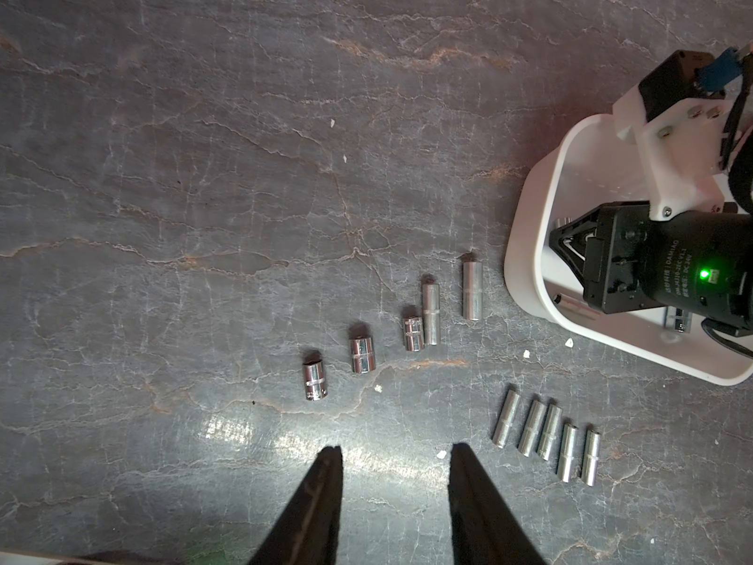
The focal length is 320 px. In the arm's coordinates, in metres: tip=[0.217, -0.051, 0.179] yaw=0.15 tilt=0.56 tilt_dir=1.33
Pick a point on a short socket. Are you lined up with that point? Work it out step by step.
Short socket: at (362, 344)
Going straight down, the gripper lands at: (346, 356)
Gap right in the picture ≈ 0.011 m
Gap up in the picture ≈ 0.011 m
Picture right, in the arm's axes = (cos(yaw), sin(yaw)) = (cos(0.15), sin(0.15)) = (0.989, 0.149)
Picture up, in the arm's axes = (-sin(yaw), cos(yaw)) = (-0.149, 0.989)
Move = gap right · picture right + gap up · picture up = 0.011 · (0.989, 0.149) + 0.011 · (-0.149, 0.989) = (0.009, 0.013) m
Goal = tip + move = (0.217, -0.051) + (0.009, 0.013) = (0.226, -0.038) m
Distance to move = √(0.009² + 0.013²) = 0.016 m
Lined up (within 0.02 m)? 0.016 < 0.02, so yes
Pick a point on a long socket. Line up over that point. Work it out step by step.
Long socket: at (500, 438)
Going straight down, the gripper lands at: (346, 356)
Gap right in the picture ≈ 0.134 m
Gap up in the picture ≈ -0.073 m
Picture right, in the arm's axes = (cos(yaw), sin(yaw)) = (cos(0.15), sin(0.15)) = (0.989, 0.149)
Picture up, in the arm's axes = (-sin(yaw), cos(yaw)) = (-0.149, 0.989)
Move = gap right · picture right + gap up · picture up = 0.134 · (0.989, 0.149) + (-0.073) · (-0.149, 0.989) = (0.143, -0.052) m
Goal = tip + move = (0.217, -0.051) + (0.143, -0.052) = (0.360, -0.103) m
Distance to move = √(0.143² + (-0.052)²) = 0.152 m
Lined up to begin with (within 0.02 m)? 0.152 ≥ 0.02, so no
